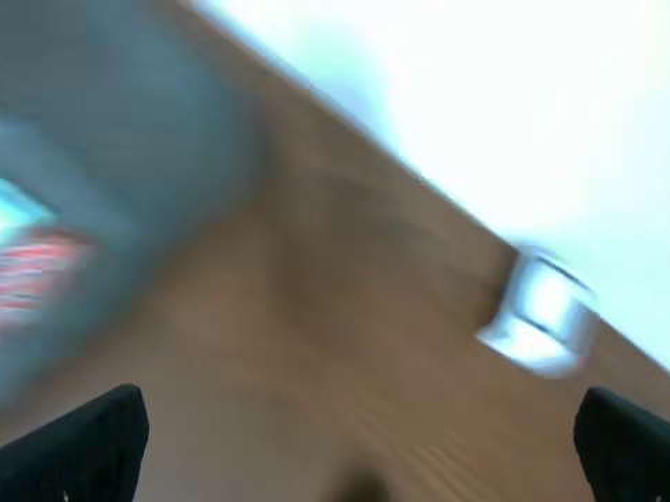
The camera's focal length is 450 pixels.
(1) Find the distance between the blurred scanner located at (543, 310) and the camera. In meters, please. Number only.
Solution: 0.552
(2) Tell me the distance from the viewpoint to the spot at pixel (302, 145). In meters, please. Number only.
Solution: 0.590
(3) The spot at pixel (143, 140) — depth in meters? Number only.
Solution: 0.511
(4) Need depth of the spot at pixel (492, 335) from the camera. In meters, please. Number only.
Solution: 0.584
(5) Looking at this photo, what's the depth of the spot at pixel (175, 400) in meters? Number only.
Solution: 0.445
(6) How much distance separates the camera from the spot at pixel (159, 209) in meters? Number only.
Solution: 0.492
(7) In this picture, how far from the camera is the spot at pixel (164, 123) in meters? Number only.
Solution: 0.530
(8) What is the depth value of the spot at pixel (531, 173) in meters? Number only.
Solution: 0.548
